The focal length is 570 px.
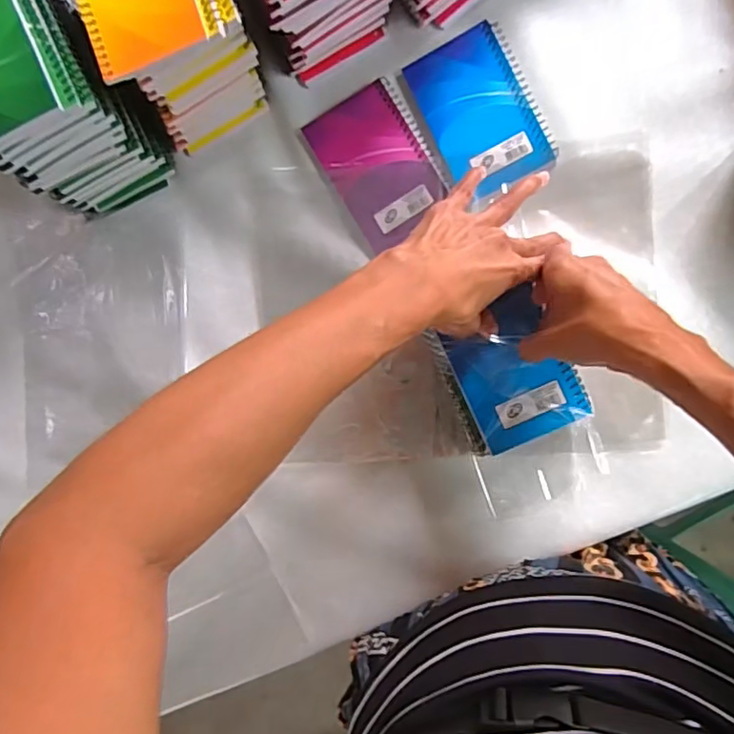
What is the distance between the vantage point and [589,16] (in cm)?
48.8

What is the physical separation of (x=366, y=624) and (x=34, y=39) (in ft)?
1.707

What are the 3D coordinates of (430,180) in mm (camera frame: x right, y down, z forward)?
(55, -158, 498)

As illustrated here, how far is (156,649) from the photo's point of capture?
205mm

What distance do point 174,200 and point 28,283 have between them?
160 millimetres

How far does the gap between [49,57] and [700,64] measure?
0.498 m

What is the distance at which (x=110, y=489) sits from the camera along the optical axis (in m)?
0.219

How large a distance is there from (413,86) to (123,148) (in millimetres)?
250

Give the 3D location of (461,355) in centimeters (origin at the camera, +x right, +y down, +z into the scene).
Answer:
(7.3, -0.8, 44.0)

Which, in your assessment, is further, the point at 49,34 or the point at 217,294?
the point at 217,294

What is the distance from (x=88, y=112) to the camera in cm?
43.0

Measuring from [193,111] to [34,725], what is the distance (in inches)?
18.27

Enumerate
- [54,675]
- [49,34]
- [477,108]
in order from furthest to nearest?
[477,108] > [49,34] > [54,675]

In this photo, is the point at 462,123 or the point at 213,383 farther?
the point at 462,123

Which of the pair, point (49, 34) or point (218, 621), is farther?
point (218, 621)

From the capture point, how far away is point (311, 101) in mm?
515

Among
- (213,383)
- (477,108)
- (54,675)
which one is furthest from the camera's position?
(477,108)

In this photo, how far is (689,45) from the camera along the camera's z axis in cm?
47.6

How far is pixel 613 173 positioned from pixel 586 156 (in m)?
0.026

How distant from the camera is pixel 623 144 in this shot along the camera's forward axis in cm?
47.7

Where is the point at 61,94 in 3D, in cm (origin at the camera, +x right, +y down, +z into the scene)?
(-21.5, -19.1, 41.7)

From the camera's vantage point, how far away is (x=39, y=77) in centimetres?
41.5

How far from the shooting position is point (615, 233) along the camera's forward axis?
0.479 m
